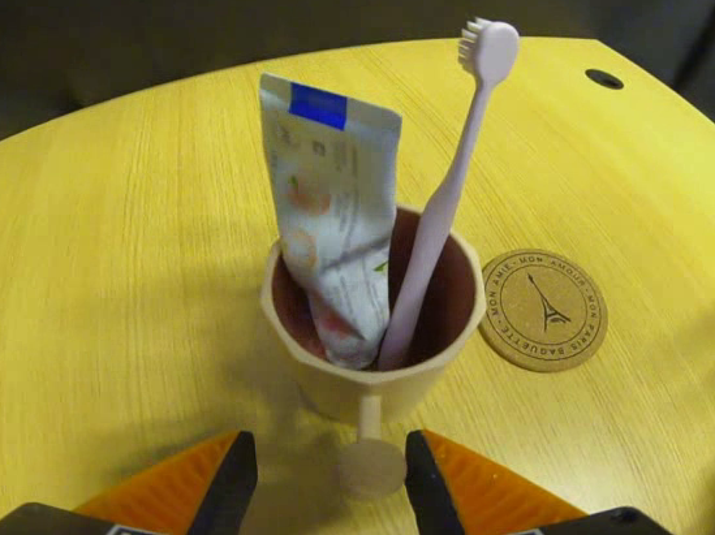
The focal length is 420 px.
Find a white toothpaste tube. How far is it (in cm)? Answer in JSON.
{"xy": [331, 133], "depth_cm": 9.8}
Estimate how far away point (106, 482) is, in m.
0.174
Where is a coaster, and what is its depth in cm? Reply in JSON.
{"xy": [545, 306], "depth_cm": 23.5}
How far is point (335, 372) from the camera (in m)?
0.118
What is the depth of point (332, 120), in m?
0.095
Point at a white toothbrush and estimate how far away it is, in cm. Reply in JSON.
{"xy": [487, 48], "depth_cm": 9.6}
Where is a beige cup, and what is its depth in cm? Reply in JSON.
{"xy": [366, 397], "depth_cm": 12.8}
